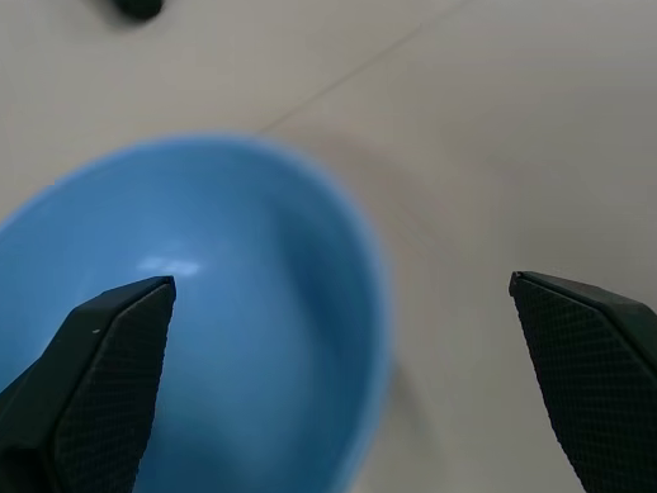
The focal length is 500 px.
What's the distance from my viewpoint to the spot at pixel [256, 121]? No need to be exact. Say it as you would aloud. Answer: twenty-five centimetres
What's the distance from my viewpoint to the spot at pixel [650, 442]? No need to be exact. Say it as you would aloud. Answer: seven centimetres
What's the distance from my viewpoint to the spot at pixel [79, 260]? No need to be exact. Say it as you would aloud. Answer: nineteen centimetres
What's the distance from my viewpoint to the spot at pixel [457, 41]? No need to be exact. Say it as you would aloud. Answer: twenty-five centimetres
What's the distance from my viewpoint to the spot at pixel [586, 289]? No need to be exact. Say it as you would aloud. Answer: nine centimetres
What's the distance from my viewpoint to the spot at pixel [590, 472]? No need to be exact. Say it as you would aloud. Answer: eight centimetres
